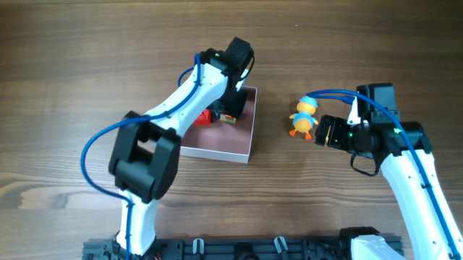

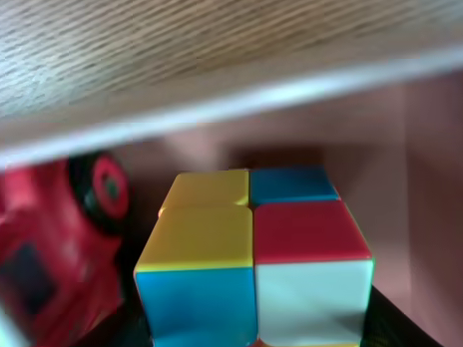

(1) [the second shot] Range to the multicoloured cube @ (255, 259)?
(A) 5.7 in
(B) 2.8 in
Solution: (B) 2.8 in
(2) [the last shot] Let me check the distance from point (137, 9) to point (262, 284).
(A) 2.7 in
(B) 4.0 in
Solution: (B) 4.0 in
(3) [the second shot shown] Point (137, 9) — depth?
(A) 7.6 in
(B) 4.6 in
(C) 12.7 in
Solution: (B) 4.6 in
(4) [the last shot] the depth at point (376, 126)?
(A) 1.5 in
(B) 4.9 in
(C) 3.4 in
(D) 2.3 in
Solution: (B) 4.9 in
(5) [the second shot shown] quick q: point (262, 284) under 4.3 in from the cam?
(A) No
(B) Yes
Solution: (B) Yes
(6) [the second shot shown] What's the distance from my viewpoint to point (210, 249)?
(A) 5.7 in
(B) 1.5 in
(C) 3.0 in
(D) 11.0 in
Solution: (C) 3.0 in
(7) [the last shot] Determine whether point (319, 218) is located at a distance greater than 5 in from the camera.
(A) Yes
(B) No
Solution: (B) No
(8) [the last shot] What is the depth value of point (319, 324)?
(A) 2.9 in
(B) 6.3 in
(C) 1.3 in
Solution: (A) 2.9 in
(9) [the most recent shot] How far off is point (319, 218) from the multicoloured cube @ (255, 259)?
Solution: 0.8 in
